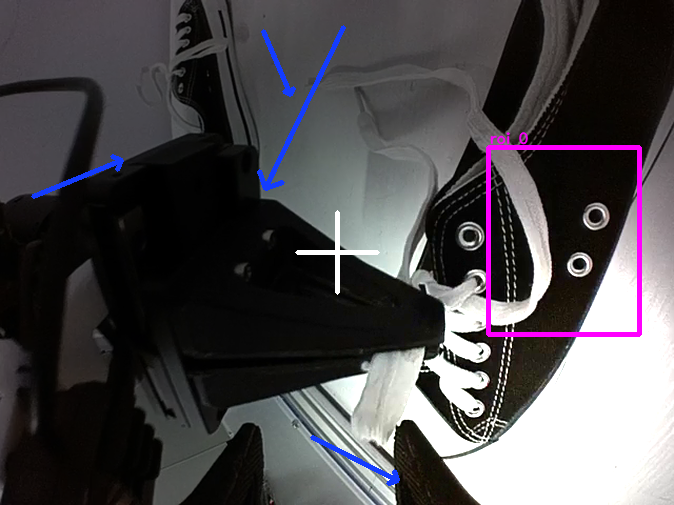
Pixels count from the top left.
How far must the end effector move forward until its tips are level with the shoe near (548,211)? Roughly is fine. 0.03 m
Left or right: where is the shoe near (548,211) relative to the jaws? Right
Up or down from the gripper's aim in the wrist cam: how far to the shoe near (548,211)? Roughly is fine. Up: 0.06 m
